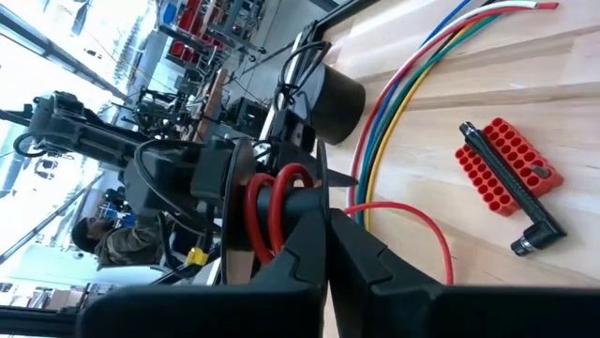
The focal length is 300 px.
[INFO] camera range to pixel 301,153: 0.309 metres
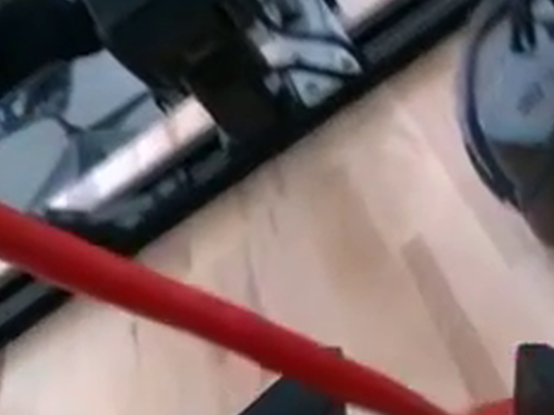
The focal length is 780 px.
[INFO] camera range to pixel 507,237: 0.372 metres
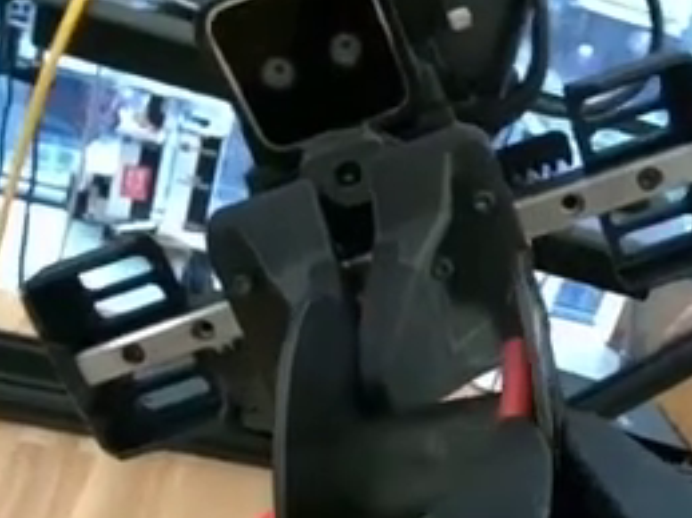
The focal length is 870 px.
[INFO] camera range to pixel 180,121: 3.072 metres
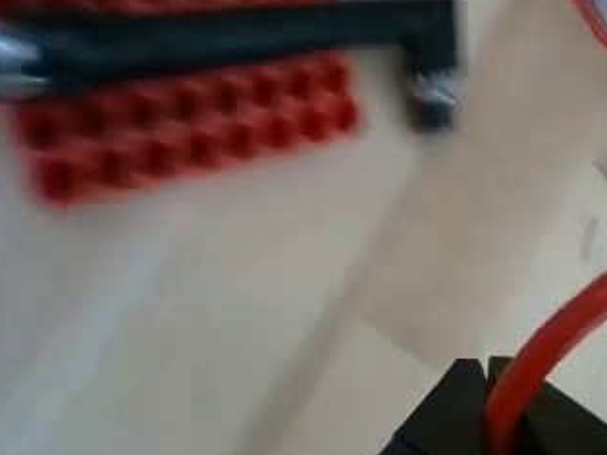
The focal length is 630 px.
[INFO] camera range to pixel 47,114: 0.110 metres
